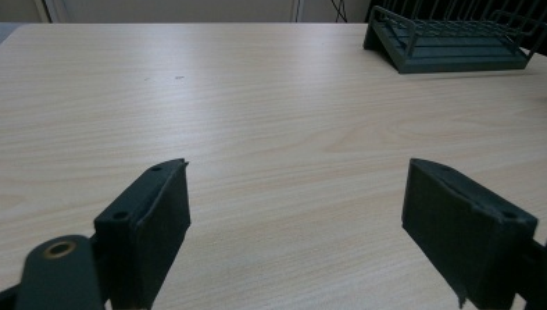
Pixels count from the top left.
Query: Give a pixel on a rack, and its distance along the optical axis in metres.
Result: (x=457, y=36), 0.452 metres
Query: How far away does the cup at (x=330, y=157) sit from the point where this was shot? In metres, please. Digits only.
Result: no cup in view
